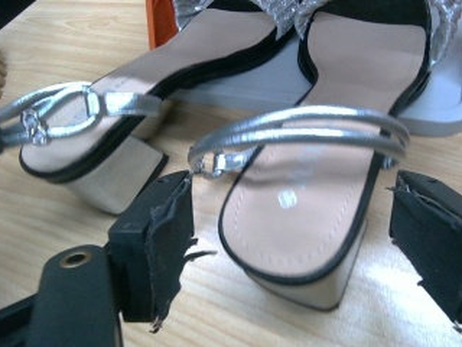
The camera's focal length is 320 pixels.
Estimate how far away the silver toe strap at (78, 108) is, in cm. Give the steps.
Actual span ≈ 2.2 cm
Edge pixels: (71, 82), (84, 131)
Span in the image = √((84 - 71)² + (131 - 82)²) = 51 px
Distance from the camera = focal length · actual span / span in the image = 320 · 2.2 / 51 = 13.8 cm
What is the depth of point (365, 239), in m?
0.157
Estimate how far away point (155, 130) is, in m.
0.231
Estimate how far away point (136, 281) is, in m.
0.067
